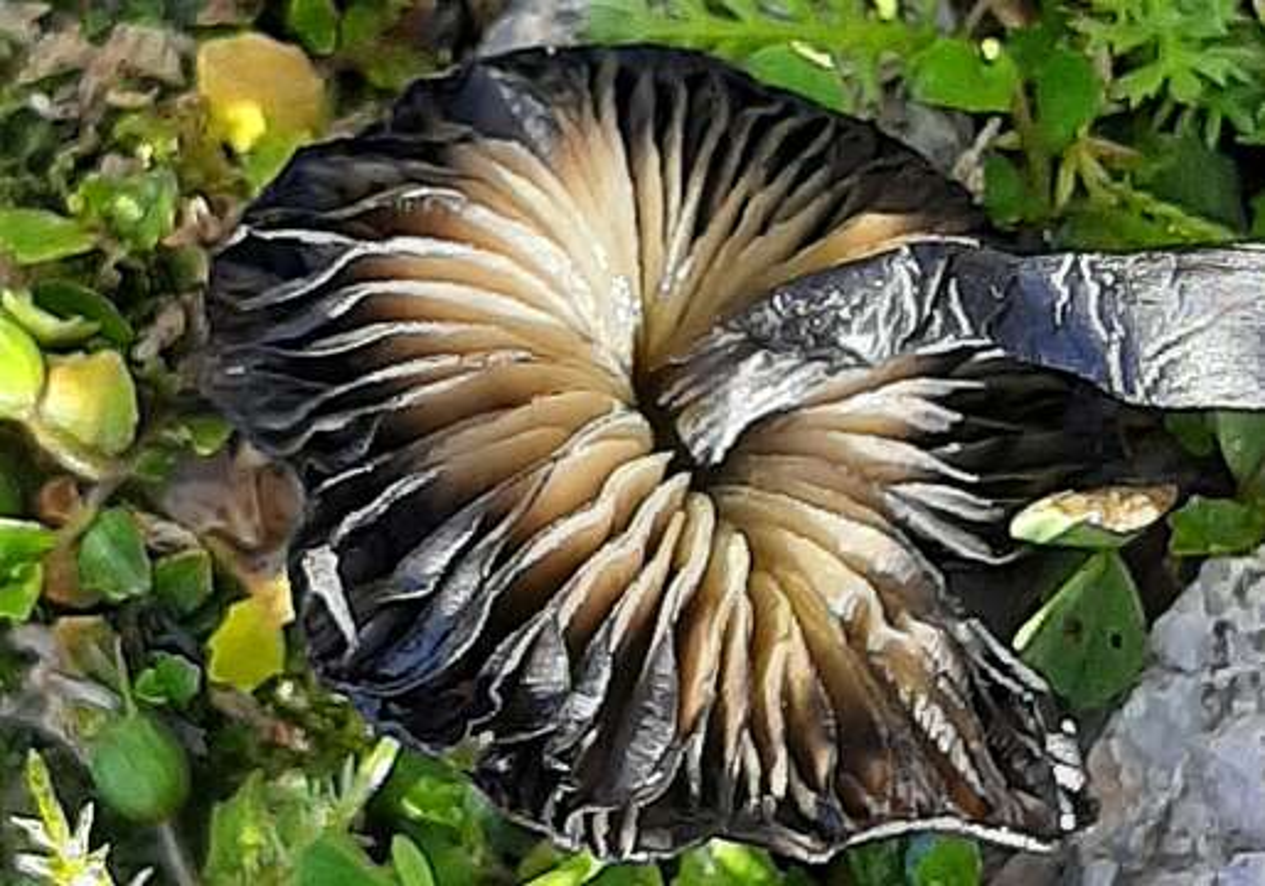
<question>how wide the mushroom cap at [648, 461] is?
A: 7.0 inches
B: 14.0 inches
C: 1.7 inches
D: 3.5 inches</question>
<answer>C</answer>
